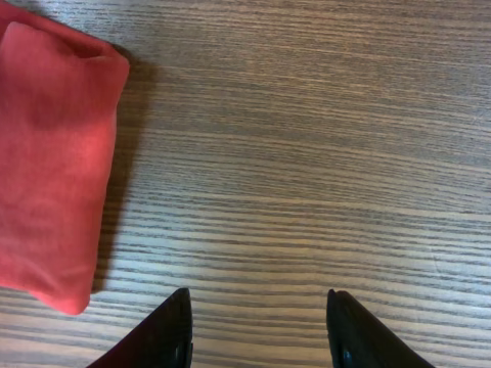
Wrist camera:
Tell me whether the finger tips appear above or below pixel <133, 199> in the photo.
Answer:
below
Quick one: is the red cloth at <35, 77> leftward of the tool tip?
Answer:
yes
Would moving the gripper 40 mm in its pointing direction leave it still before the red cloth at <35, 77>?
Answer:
yes
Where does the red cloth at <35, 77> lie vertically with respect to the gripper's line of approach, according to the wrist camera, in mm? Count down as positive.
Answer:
-54
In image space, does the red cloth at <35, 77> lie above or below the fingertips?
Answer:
above
